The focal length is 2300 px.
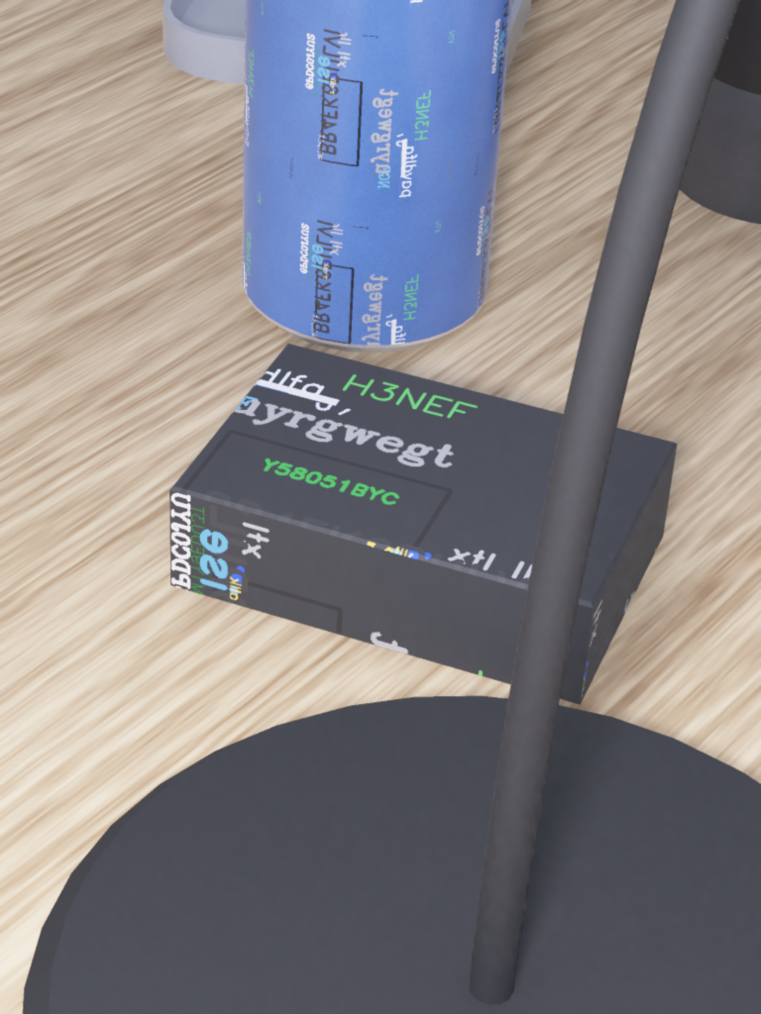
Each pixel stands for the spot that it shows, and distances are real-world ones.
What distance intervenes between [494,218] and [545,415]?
0.468 feet

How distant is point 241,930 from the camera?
1.359ft

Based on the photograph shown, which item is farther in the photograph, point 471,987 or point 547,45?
point 547,45

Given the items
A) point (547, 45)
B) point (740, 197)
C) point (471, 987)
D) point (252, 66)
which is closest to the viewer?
point (471, 987)

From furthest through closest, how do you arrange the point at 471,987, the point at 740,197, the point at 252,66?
the point at 740,197
the point at 252,66
the point at 471,987

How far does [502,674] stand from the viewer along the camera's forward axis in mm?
497

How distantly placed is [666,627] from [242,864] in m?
0.133

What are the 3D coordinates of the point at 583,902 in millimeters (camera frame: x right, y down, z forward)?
(37, 73, 424)

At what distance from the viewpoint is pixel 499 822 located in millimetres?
378

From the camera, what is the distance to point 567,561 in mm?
347

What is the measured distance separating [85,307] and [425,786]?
0.216 metres

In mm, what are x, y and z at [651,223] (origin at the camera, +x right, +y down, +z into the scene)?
(37, -39, 315)

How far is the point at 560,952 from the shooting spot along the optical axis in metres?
0.414

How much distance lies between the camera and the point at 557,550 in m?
0.346

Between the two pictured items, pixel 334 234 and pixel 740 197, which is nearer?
pixel 334 234

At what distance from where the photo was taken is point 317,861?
0.429 m

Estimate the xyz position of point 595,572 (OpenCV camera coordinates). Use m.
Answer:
(0.045, 0.014, 0.485)

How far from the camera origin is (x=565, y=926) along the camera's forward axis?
419 mm

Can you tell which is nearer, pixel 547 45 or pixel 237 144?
pixel 237 144

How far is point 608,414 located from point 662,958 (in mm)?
126

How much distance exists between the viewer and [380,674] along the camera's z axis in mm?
499

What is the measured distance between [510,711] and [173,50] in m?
0.409

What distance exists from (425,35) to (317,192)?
5.0 centimetres
